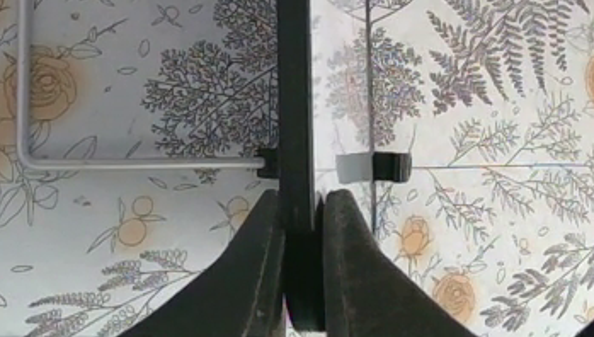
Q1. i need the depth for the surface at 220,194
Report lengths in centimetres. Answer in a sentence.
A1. In camera coordinates, the surface at 220,194 has a depth of 31.4 centimetres.

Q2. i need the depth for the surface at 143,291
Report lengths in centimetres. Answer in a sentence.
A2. The surface at 143,291 lies at roughly 29.7 centimetres from the camera.

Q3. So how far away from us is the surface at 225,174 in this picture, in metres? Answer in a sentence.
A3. The camera sees the surface at 225,174 at a depth of 0.316 metres.

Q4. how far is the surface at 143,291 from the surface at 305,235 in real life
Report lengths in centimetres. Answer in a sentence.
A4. The distance from the surface at 305,235 to the surface at 143,291 is 18.7 centimetres.

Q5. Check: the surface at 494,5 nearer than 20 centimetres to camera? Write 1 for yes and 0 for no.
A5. 0

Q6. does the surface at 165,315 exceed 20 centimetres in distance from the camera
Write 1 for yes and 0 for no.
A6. 0

